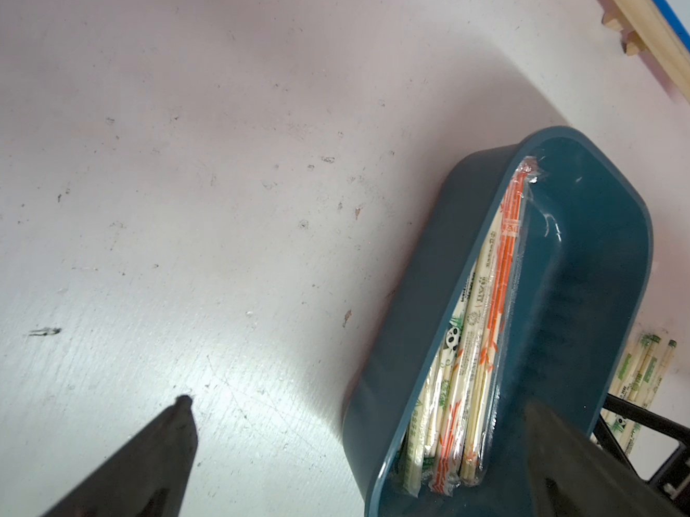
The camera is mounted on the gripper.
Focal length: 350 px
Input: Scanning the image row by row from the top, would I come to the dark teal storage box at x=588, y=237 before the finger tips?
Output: Yes.
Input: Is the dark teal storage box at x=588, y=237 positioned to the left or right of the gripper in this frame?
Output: Right.
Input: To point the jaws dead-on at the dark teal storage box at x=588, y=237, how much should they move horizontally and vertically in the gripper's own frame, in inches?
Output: Right by 7.1 inches; down by 1.5 inches.
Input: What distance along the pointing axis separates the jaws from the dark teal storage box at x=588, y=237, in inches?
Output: 6.9 inches.
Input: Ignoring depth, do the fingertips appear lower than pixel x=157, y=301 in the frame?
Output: Yes.
